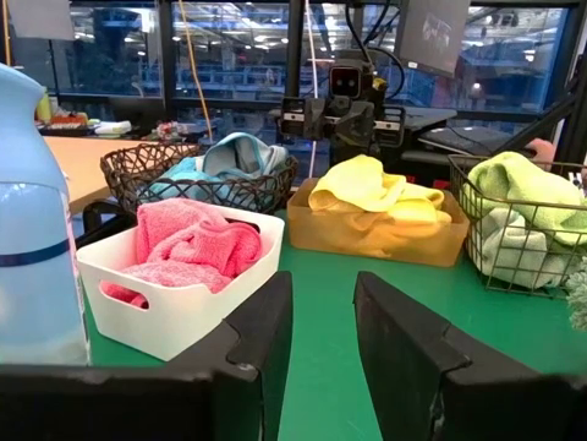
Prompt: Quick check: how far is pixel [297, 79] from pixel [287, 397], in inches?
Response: 44.3 inches

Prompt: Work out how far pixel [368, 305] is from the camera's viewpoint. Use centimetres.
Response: 9.8 centimetres

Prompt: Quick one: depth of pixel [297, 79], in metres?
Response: 1.272 metres

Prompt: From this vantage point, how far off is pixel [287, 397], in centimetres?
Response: 31.7 centimetres

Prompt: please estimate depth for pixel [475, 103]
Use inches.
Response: 126.3 inches

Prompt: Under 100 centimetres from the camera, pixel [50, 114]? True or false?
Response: false

